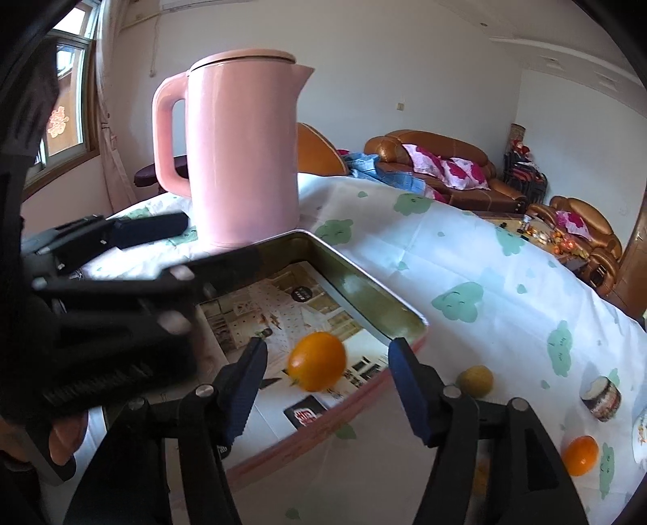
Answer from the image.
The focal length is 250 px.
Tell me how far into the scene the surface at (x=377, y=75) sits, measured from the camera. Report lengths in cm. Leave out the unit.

188.5

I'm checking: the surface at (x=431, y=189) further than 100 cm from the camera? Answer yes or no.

yes

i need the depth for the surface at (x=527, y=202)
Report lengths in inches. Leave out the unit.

96.3

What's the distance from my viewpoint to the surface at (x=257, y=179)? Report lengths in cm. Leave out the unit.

23.2

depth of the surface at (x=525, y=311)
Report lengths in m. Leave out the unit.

0.210

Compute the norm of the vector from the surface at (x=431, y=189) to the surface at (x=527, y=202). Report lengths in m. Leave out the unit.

2.381

